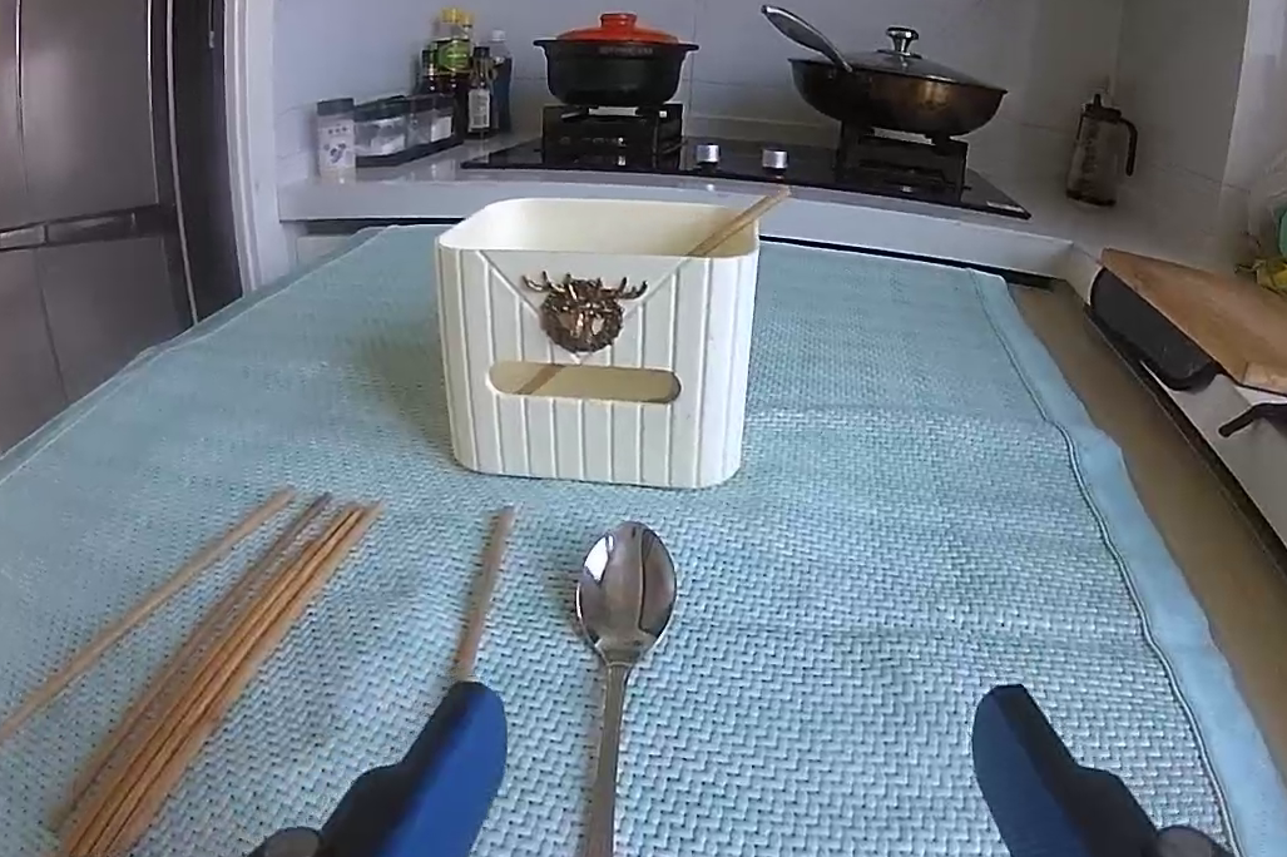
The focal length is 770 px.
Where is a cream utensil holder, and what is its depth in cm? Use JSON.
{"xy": [592, 290], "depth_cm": 34.4}
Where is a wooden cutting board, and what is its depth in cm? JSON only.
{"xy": [1260, 335], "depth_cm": 50.1}
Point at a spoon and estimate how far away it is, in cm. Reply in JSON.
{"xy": [625, 589], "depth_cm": 31.0}
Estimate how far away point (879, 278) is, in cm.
76.9
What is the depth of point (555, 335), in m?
0.357
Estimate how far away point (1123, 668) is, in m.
0.303
